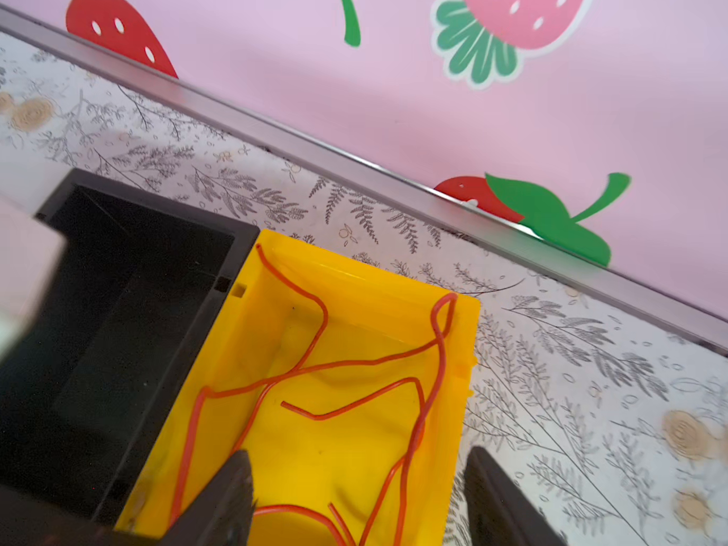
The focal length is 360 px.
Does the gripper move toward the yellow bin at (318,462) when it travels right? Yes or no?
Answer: no
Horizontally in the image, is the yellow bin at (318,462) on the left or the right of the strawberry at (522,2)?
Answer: left
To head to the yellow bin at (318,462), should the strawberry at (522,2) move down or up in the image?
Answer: down
